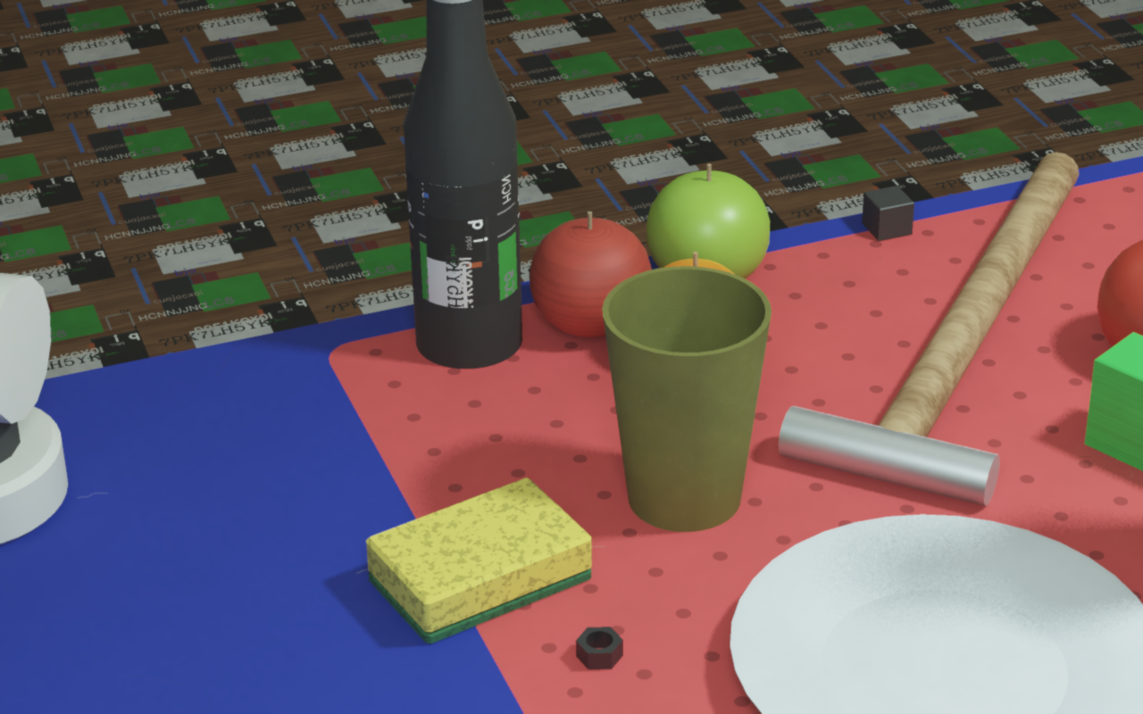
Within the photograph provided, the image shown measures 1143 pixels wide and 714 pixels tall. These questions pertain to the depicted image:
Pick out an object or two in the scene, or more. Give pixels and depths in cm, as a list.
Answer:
- cup [686,394]: 121.8 cm
- nut [599,641]: 119.9 cm

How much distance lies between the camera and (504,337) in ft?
4.596

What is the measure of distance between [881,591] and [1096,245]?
36.7cm

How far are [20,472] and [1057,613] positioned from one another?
0.513 meters

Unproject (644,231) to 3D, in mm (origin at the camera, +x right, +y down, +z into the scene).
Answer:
(78, -134, 2713)

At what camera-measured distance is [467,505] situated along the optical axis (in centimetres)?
125.2

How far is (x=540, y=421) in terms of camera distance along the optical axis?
135.9 cm

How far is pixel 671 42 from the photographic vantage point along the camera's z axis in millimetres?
3091

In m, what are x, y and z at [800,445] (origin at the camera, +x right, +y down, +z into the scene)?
(0.118, 0.046, 1.310)

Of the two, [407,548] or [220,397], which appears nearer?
[407,548]

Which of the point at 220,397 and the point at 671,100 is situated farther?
the point at 671,100

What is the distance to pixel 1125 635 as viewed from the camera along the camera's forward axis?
3.879 feet

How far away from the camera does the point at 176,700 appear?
1.175m

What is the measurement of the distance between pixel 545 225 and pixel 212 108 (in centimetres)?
47.9

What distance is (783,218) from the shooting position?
2.733 metres

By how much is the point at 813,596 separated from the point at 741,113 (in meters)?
1.766

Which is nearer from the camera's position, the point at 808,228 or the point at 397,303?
the point at 808,228

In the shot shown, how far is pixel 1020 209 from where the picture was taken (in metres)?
1.491
